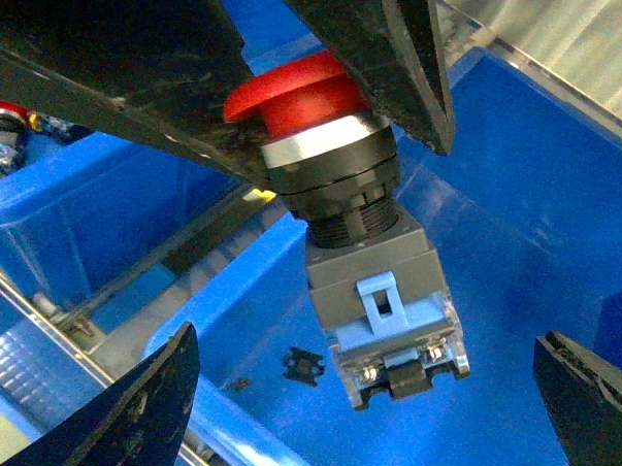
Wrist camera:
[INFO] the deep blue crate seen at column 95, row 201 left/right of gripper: left
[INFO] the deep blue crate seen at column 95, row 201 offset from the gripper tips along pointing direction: 16.6 cm
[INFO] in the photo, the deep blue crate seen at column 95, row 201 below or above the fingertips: above
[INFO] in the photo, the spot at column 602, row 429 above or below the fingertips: below
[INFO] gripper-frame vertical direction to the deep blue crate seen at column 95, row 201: down
